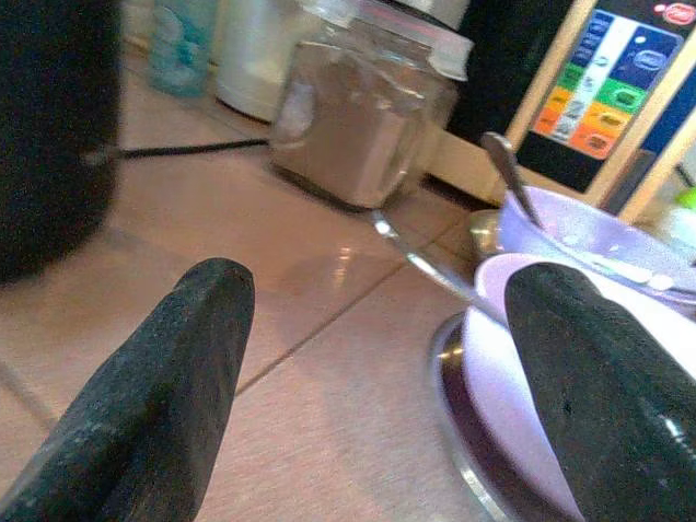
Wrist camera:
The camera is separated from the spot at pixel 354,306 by 25.7 cm.
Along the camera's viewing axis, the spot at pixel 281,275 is 25.8 cm out.
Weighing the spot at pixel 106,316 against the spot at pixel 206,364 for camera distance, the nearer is the spot at pixel 206,364.
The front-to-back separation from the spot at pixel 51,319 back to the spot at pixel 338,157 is 15.1 cm.
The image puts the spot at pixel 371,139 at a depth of 31.8 cm.
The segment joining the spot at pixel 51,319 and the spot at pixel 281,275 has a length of 11.4 cm.
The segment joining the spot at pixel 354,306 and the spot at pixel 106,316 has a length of 12.6 cm.
